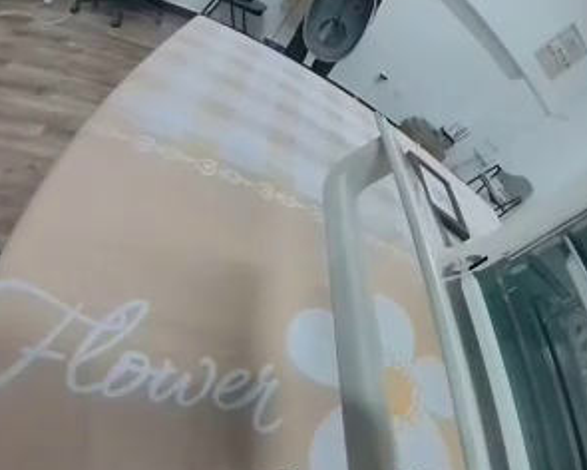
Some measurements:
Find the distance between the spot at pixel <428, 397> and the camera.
0.208m
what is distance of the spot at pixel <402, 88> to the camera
3.021m
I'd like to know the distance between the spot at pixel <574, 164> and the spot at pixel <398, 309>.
3.693m
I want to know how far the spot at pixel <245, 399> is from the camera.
0.144m
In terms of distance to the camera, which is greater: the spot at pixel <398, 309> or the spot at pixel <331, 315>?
The spot at pixel <398, 309>
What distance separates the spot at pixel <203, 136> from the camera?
0.272m
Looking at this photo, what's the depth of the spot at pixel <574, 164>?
2.484m
